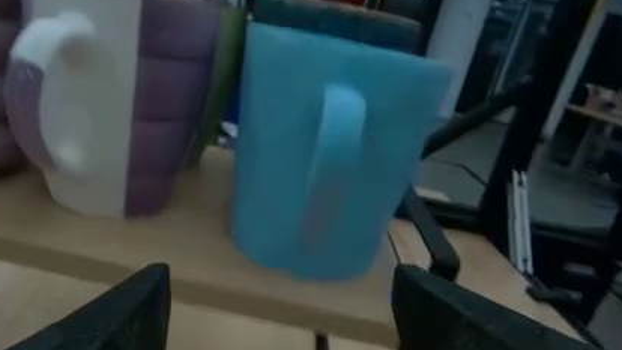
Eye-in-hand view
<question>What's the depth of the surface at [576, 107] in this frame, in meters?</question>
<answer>approximately 4.525 meters</answer>
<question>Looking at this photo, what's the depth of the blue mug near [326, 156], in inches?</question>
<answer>approximately 6.5 inches</answer>
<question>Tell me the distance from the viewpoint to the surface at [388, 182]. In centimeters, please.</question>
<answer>approximately 20.9 centimeters</answer>
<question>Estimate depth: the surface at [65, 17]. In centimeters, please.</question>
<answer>approximately 17.7 centimeters</answer>
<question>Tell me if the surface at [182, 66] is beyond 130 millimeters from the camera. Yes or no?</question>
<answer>yes</answer>
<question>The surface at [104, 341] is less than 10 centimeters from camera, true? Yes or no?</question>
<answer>yes</answer>
